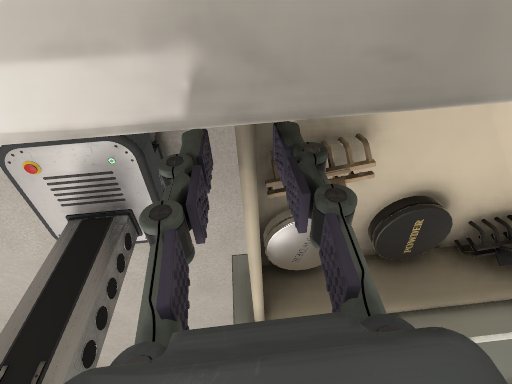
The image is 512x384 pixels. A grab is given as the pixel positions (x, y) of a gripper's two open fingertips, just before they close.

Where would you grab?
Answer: [[359, 240], [452, 202]]

